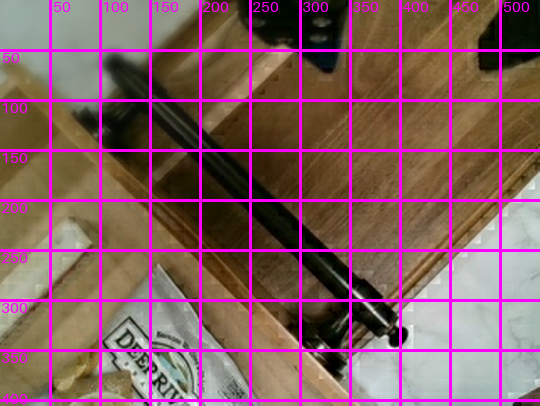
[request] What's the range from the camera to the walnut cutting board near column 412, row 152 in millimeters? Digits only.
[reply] 438
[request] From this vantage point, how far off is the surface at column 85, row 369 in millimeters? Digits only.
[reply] 392
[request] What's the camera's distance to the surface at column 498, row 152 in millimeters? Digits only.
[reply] 430
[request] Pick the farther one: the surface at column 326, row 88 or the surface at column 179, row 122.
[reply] surface at column 326, row 88
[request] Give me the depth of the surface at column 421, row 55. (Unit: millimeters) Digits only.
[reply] 448
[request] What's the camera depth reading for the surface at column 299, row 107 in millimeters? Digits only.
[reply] 455
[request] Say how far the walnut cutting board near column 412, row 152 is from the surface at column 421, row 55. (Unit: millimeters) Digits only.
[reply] 88
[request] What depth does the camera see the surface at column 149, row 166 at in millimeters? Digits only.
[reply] 460
